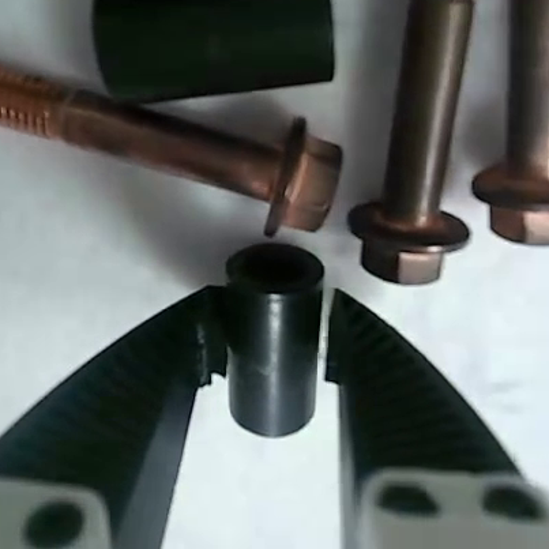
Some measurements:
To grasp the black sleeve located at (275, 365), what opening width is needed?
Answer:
1.7 cm
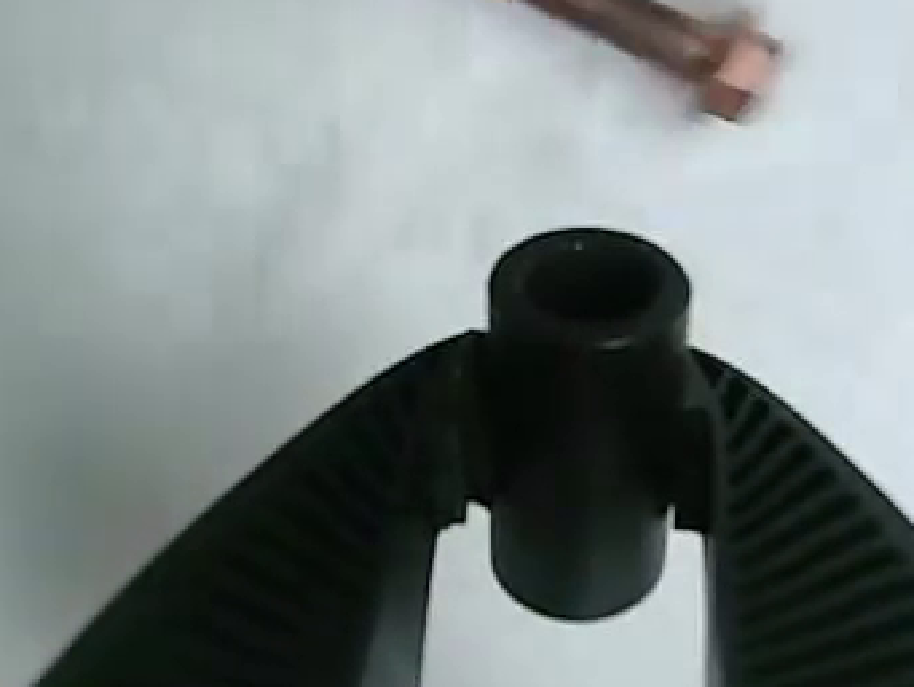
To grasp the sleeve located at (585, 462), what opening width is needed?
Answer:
2.3 cm
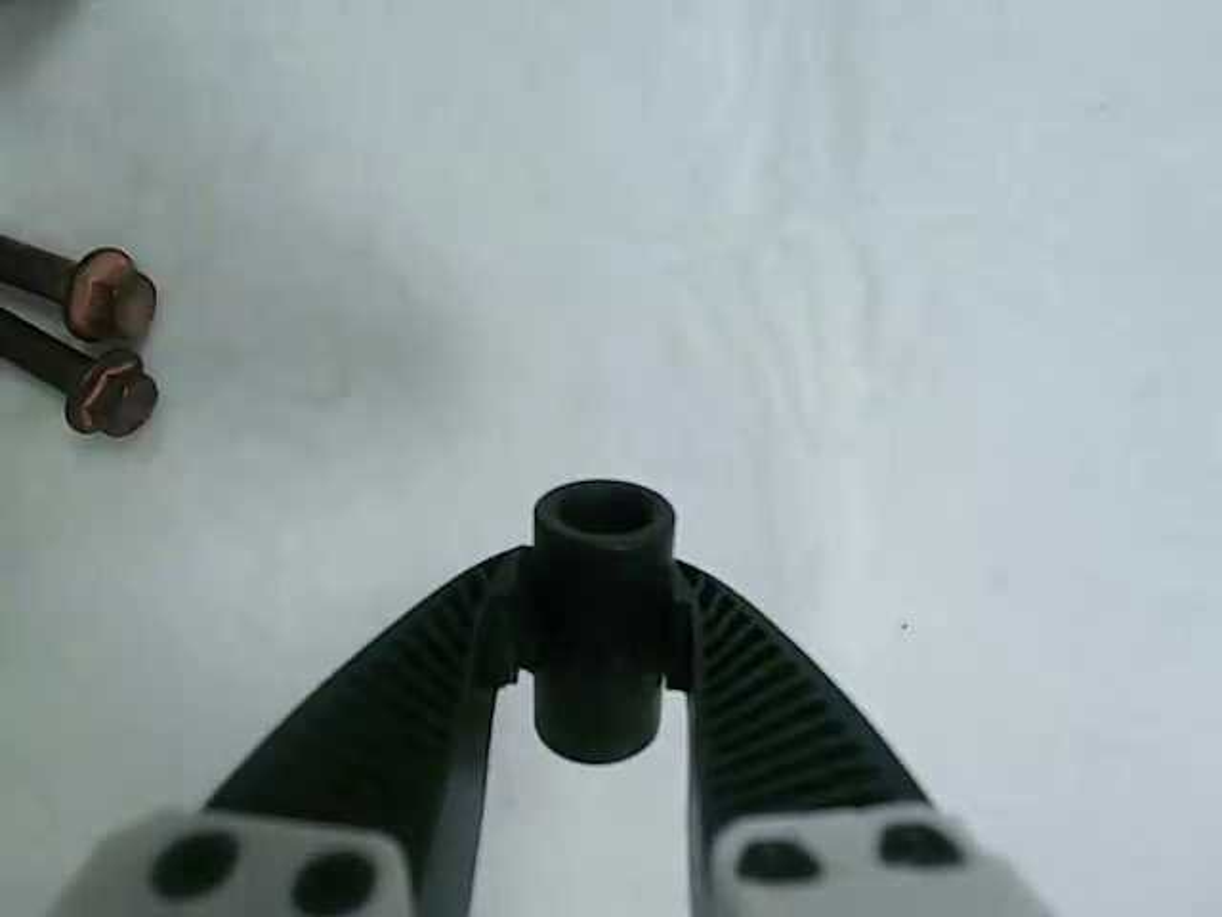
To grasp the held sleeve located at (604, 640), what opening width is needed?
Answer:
2.0 cm
